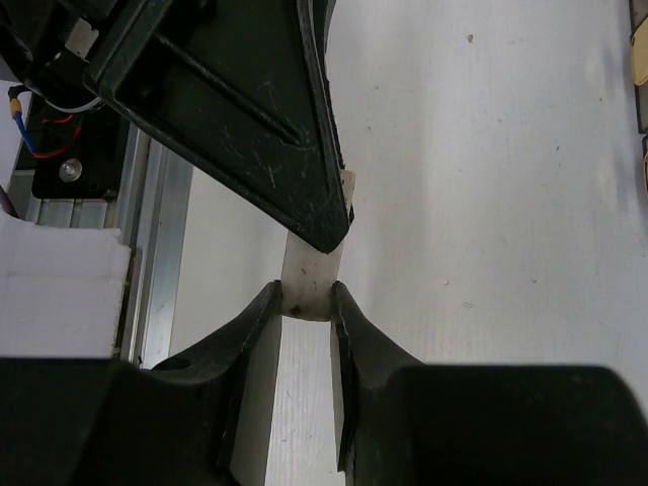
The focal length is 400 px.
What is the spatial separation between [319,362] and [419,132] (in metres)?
0.178

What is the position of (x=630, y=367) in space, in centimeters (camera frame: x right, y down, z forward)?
(18.5, 7.1, 23.8)

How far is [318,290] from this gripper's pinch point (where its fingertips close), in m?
0.009

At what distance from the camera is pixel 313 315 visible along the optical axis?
0.141m

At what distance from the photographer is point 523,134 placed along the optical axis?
27.6 centimetres

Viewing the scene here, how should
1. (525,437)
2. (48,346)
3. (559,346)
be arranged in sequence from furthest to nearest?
(48,346), (559,346), (525,437)

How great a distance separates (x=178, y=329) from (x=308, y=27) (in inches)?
9.01

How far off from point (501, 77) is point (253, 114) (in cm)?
24.1

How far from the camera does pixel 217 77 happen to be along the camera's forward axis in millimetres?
116

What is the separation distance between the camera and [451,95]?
29.0 centimetres

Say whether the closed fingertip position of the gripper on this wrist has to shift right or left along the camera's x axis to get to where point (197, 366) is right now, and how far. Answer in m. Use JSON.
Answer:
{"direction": "left", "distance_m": 0.017}

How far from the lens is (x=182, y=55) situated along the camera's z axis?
0.370ft

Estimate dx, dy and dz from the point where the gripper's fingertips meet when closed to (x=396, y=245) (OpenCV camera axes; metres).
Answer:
(0.056, -0.019, 0.123)

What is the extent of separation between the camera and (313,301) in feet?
0.463

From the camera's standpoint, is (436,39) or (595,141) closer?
(595,141)

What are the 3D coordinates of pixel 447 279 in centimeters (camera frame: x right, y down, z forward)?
(8.1, 2.0, 26.3)

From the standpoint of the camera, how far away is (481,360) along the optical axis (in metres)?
0.250

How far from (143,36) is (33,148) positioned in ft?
0.934

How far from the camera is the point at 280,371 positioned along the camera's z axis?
0.265 metres

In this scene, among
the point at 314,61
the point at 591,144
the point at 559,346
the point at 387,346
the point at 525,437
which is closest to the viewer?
the point at 525,437

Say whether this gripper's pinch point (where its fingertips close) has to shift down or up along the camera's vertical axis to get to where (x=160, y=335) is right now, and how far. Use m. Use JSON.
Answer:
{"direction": "down", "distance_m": 0.046}

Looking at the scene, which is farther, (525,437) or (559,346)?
(559,346)

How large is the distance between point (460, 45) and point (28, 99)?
14.14 inches

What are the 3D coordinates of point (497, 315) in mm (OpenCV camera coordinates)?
(112, 43, 254)

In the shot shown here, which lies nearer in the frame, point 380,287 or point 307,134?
point 307,134

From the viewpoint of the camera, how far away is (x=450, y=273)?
0.864ft

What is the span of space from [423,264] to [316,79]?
17.6 centimetres
